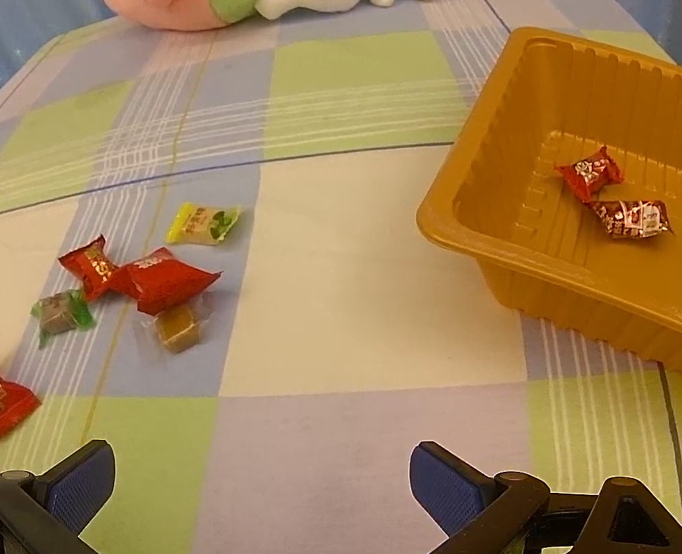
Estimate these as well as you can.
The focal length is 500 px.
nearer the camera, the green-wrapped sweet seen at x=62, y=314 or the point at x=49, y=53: the green-wrapped sweet seen at x=62, y=314
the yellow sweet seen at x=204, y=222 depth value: 11.8 inches
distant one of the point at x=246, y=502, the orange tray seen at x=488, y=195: the orange tray seen at x=488, y=195
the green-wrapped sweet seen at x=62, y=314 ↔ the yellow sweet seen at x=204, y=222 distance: 4.0 inches
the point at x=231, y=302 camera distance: 10.8 inches
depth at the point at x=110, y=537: 7.7 inches
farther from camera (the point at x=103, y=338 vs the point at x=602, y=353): the point at x=103, y=338
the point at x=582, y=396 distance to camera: 8.3 inches
